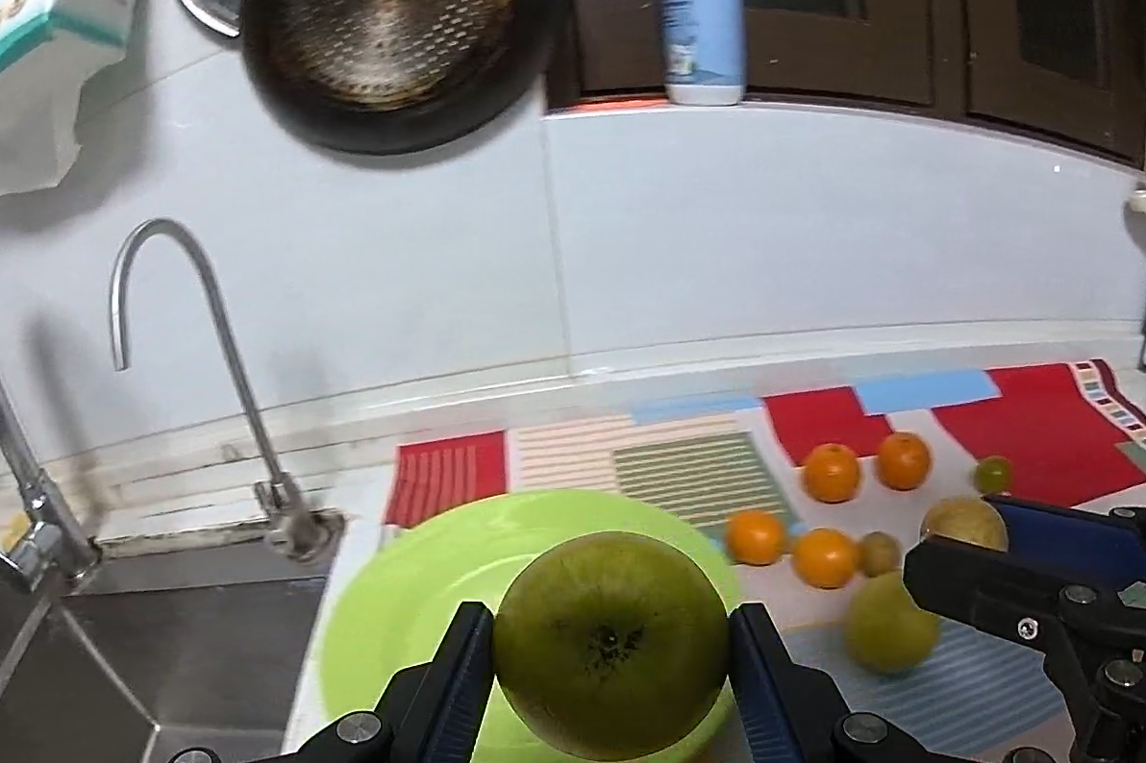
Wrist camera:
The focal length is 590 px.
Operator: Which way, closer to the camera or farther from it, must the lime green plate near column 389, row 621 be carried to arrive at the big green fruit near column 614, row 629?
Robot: closer
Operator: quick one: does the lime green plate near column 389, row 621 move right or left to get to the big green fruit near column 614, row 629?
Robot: right
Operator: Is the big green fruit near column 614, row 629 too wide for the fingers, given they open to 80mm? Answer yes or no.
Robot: no
